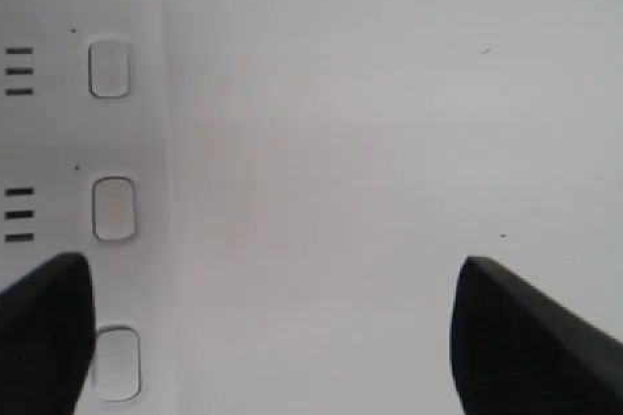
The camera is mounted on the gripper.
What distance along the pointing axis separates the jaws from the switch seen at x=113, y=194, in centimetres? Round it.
About 7 centimetres

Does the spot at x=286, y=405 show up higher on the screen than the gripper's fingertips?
No

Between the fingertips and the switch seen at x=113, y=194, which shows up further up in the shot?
The switch seen at x=113, y=194

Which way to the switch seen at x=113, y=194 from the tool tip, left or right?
Left

